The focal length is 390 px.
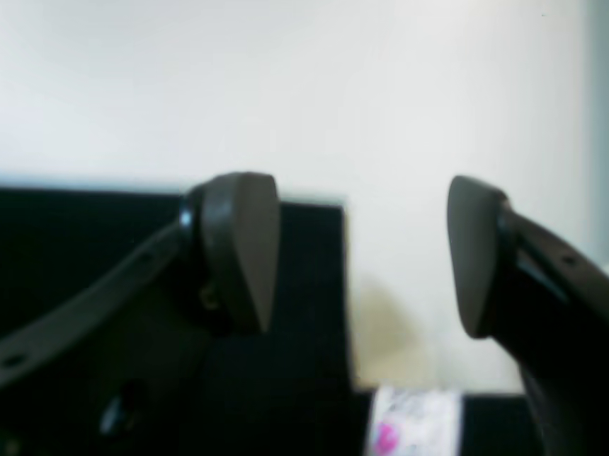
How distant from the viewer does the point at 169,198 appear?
6.74 inches

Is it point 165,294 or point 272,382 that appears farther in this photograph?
point 272,382

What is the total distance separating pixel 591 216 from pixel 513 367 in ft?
0.288

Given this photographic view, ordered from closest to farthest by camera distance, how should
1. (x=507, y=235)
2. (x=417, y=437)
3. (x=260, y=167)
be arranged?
(x=507, y=235) → (x=417, y=437) → (x=260, y=167)

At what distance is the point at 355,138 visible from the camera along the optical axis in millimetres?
182

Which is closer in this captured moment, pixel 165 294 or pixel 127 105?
pixel 165 294

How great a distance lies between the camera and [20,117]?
17.7 centimetres

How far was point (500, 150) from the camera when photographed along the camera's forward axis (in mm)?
184

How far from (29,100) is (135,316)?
152 millimetres

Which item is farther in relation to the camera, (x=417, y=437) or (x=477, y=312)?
(x=417, y=437)

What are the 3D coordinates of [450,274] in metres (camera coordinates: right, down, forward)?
(0.066, 0.021, 0.170)

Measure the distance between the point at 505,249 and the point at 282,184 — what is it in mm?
115

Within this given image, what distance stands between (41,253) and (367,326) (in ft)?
0.430

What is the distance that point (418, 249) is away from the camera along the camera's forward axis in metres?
0.172

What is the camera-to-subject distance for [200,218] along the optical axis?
0.279 feet

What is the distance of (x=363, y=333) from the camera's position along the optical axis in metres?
0.164

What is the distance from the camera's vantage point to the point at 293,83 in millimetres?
187

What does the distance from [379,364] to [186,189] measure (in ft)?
0.361

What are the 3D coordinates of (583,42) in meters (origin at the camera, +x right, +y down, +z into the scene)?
(0.161, -0.108, 0.202)

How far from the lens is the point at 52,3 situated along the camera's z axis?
18.9cm

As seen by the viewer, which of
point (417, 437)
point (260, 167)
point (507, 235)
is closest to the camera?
point (507, 235)

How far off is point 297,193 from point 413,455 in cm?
11.3

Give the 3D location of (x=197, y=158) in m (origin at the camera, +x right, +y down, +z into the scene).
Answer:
(-0.045, -0.030, 0.176)
